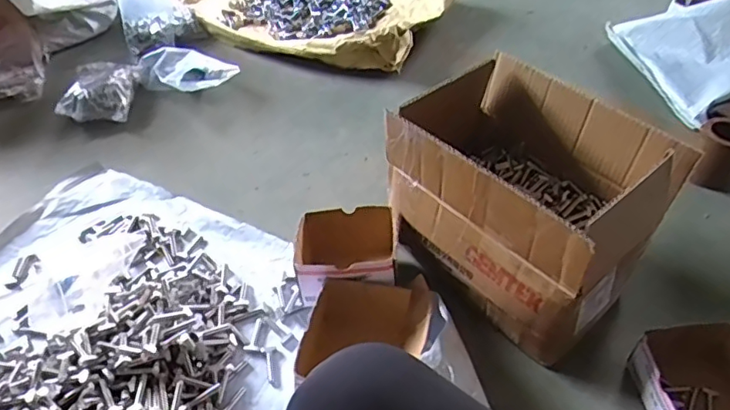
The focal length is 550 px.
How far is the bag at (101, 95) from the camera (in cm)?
118.9
